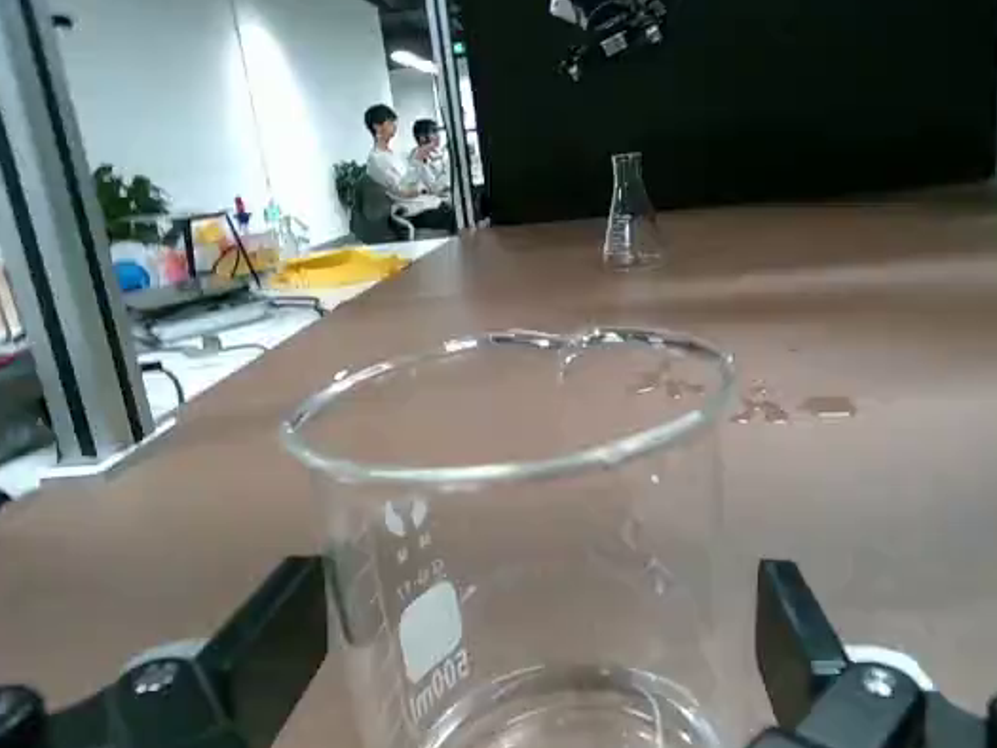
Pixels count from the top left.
Prompt: What planar nudge makes the fingers point straight at the liquid seen at (572,718)? Reply in plain English.
Response: Approximately 0.5 cm right and 4.0 cm down.

Prompt: Estimate the distance from the camera to the liquid seen at (572,718). Reply in plain English.
Response: About 16.9 cm.

